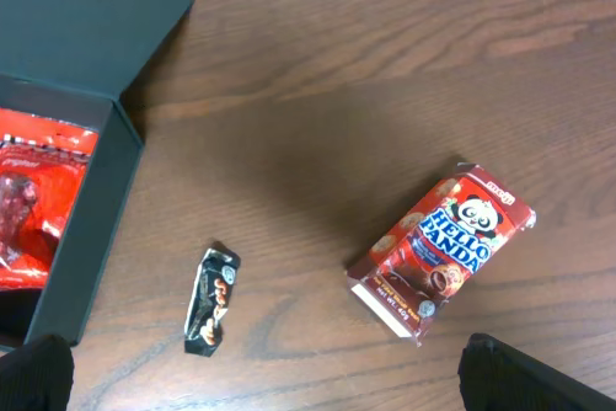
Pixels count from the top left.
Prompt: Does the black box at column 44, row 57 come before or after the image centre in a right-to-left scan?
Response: after

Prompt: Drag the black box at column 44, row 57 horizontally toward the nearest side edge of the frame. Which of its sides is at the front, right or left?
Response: left

